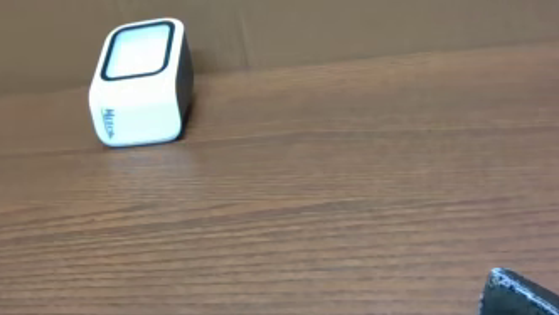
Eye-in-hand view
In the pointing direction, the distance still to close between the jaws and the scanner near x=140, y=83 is 41.1 cm.
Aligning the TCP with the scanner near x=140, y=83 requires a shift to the left.
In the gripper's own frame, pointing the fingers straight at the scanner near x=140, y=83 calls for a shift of 7.0 cm left and 13.5 cm down.
